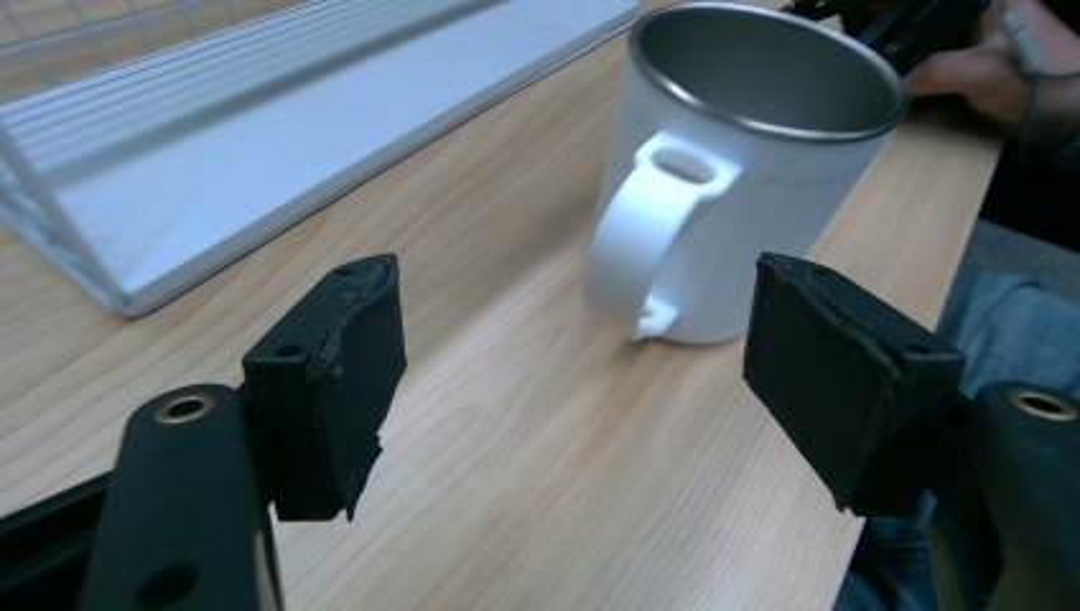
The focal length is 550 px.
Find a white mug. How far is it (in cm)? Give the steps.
Pixel: (760, 184)
Opposite edges: (609, 156), (845, 200)
Apparent size = √((845 − 609)² + (200 − 156)²) = 240 px
Real size ≈ 7.7 cm
Depth = focal length × real size ÷ apparent size = 550 × 7.7 ÷ 240 = 17.6 cm
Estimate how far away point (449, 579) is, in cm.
16.0
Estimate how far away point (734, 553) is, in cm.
17.4
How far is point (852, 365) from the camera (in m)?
0.076
